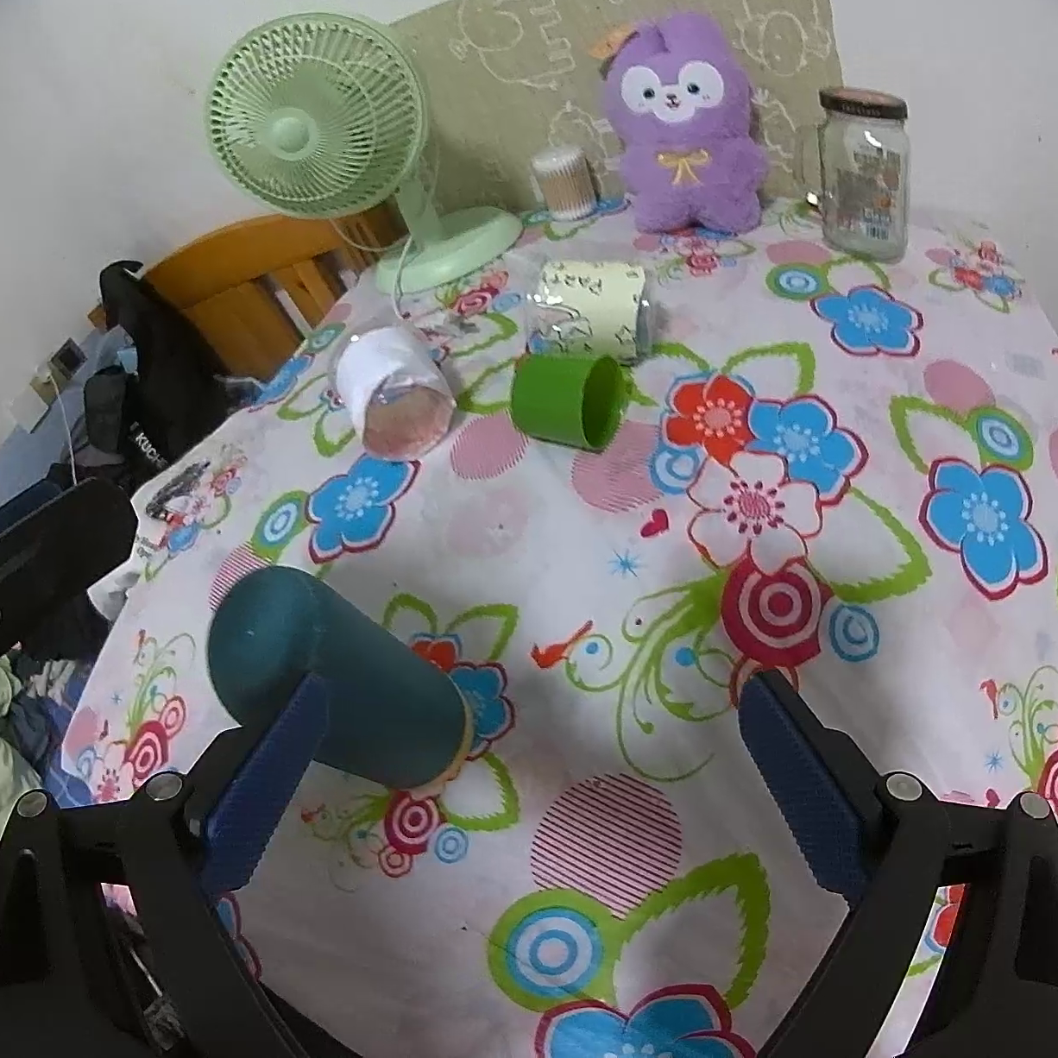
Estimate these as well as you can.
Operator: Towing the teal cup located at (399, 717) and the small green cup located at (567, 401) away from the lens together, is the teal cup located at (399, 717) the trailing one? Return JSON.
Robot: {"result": "yes"}
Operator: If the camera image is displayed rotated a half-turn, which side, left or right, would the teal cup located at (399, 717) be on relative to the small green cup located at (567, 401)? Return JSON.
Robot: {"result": "right"}
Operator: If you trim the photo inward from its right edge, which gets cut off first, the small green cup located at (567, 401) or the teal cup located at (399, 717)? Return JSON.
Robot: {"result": "the small green cup"}
